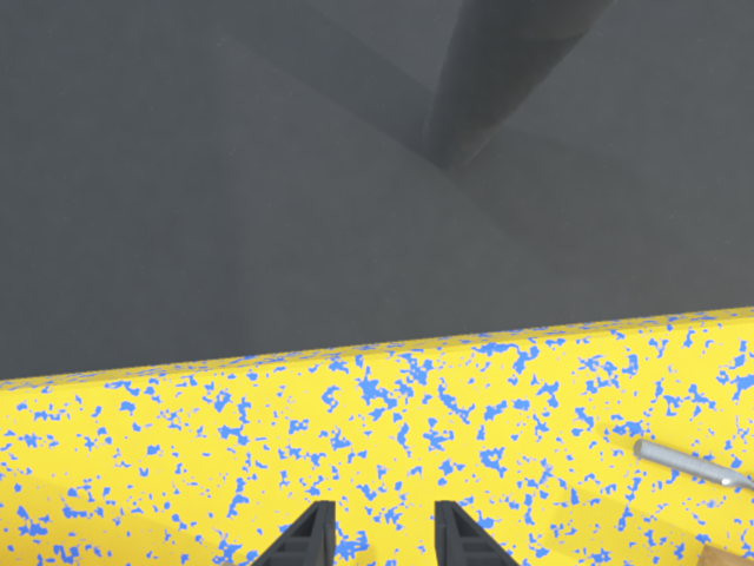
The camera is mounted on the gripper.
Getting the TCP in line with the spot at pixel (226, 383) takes 64 mm to the left and 20 mm up.
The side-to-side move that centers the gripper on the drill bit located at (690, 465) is 119 mm to the right.
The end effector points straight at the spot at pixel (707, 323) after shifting 129 mm to the right and 44 mm up.
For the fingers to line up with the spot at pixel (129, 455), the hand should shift 105 mm to the left.
